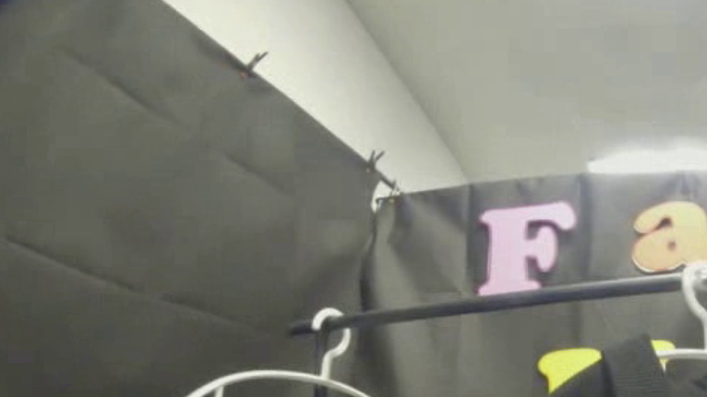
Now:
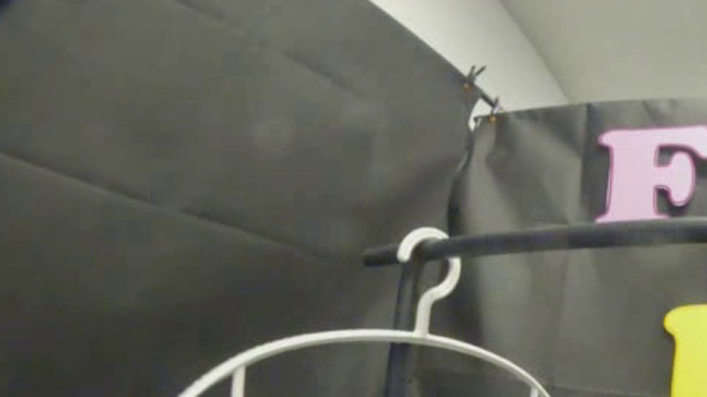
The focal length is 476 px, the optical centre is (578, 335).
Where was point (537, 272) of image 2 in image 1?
[435, 330]
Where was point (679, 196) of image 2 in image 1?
[545, 263]
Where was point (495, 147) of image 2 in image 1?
[395, 227]
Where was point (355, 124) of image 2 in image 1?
[279, 214]
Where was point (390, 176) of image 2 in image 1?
[311, 257]
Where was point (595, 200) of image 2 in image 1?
[478, 271]
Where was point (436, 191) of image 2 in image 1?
[349, 269]
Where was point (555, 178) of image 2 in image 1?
[445, 253]
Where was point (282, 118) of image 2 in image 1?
[222, 211]
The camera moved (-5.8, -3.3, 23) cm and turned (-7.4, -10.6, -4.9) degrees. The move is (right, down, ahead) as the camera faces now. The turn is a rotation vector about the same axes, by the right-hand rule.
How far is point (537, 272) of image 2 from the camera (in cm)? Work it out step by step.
In image 1: (435, 330)
Lens distortion: too large to triangulate
Estimated depth ~ 108.5 cm
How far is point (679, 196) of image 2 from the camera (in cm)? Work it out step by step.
In image 1: (545, 263)
Lens distortion: too large to triangulate
Estimated depth ~ 104.1 cm
